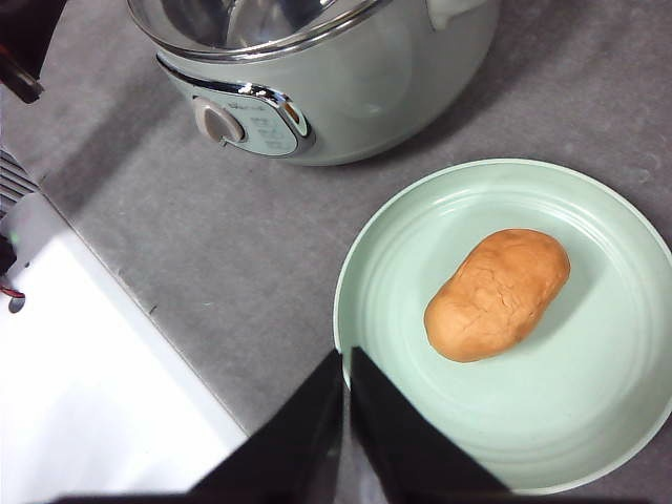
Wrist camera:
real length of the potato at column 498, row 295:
89 mm
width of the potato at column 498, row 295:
51 mm
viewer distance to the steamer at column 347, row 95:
287 mm
